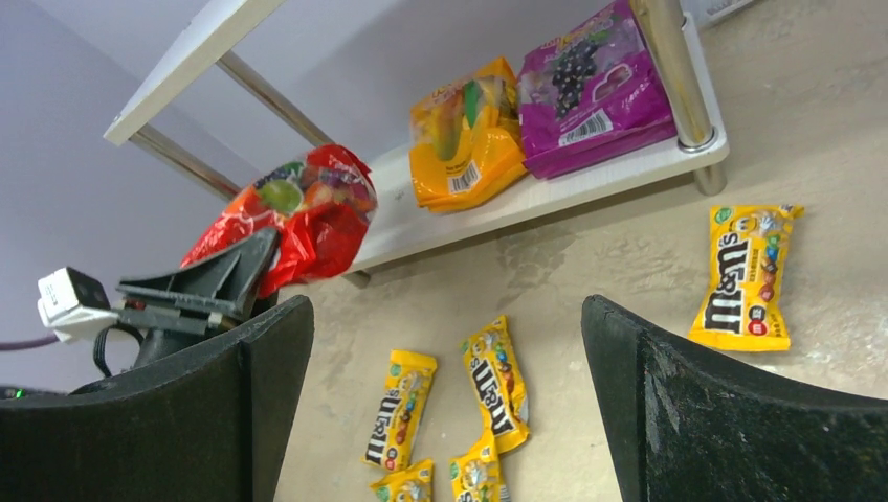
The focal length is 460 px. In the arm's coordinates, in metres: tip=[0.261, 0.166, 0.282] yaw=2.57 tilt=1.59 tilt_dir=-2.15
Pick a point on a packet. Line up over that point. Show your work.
Packet: pixel (738, 324)
Going straight down, the gripper lands at: (675, 478)
Gap right in the image ≈ 0.078 m
Gap up in the image ≈ 0.089 m
Image right, in the arm's axes = (cos(yaw), sin(yaw)) = (cos(2.57), sin(2.57)) = (-0.841, 0.541)
Image up, in the arm's axes = (-sin(yaw), cos(yaw)) = (-0.541, -0.841)
Move = gap right · image right + gap up · image up = 0.078 · (-0.841, 0.541) + 0.089 · (-0.541, -0.841) = (-0.114, -0.033) m
Goal = tip + move = (0.261, 0.166) + (-0.114, -0.033) = (0.147, 0.133) m
Distance to move = √((-0.114)² + (-0.033)²) = 0.119 m
Lined up before the move (within 0.02 m)? 0.119 ≥ 0.02, so no
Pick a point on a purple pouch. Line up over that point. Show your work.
Purple pouch: pixel (596, 112)
Going straight down, the gripper lands at: (675, 478)
Gap right in the image ≈ 0.046 m, ignoring height (the point only appears left of the landing spot because of the viewpoint)
Gap up in the image ≈ 0.264 m
Image right, in the arm's axes = (cos(yaw), sin(yaw)) = (cos(2.57), sin(2.57)) = (-0.841, 0.541)
Image up, in the arm's axes = (-sin(yaw), cos(yaw)) = (-0.541, -0.841)
Move = gap right · image right + gap up · image up = 0.046 · (-0.841, 0.541) + 0.264 · (-0.541, -0.841) = (-0.182, -0.197) m
Goal = tip + move = (0.261, 0.166) + (-0.182, -0.197) = (0.079, -0.031) m
Distance to move = √((-0.182)² + (-0.197)²) = 0.268 m
Lined up before the move (within 0.02 m)? 0.268 ≥ 0.02, so no
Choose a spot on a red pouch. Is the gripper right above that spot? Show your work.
Red pouch: pixel (312, 198)
Going straight down, the gripper lands at: (675, 478)
Gap right in the image ≈ -0.188 m
Gap up in the image ≈ 0.215 m
Image right, in the arm's axes = (cos(yaw), sin(yaw)) = (cos(2.57), sin(2.57)) = (-0.841, 0.541)
Image up, in the arm's axes = (-sin(yaw), cos(yaw)) = (-0.541, -0.841)
Move = gap right · image right + gap up · image up = -0.188 · (-0.841, 0.541) + 0.215 · (-0.541, -0.841) = (0.042, -0.283) m
Goal = tip + move = (0.261, 0.166) + (0.042, -0.283) = (0.303, -0.117) m
Distance to move = √(0.042² + (-0.283)²) = 0.286 m
Lined up (within 0.02 m)? 0.286 ≥ 0.02, so no
